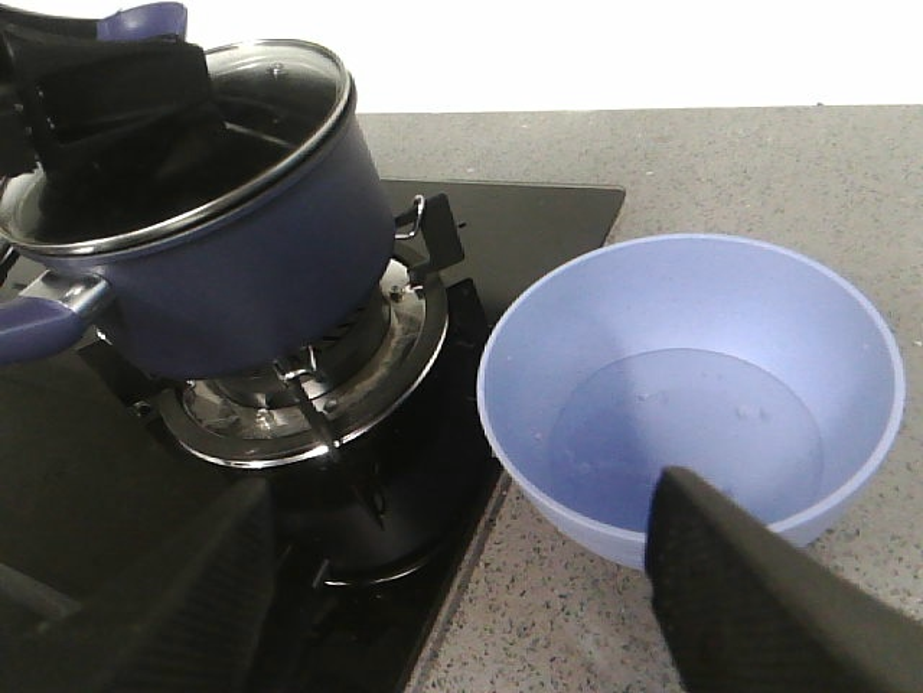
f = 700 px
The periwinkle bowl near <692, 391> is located 22.7cm from the end effector's fingertips.
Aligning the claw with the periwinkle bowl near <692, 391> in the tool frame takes 10.4cm to the right and 6.7cm down.
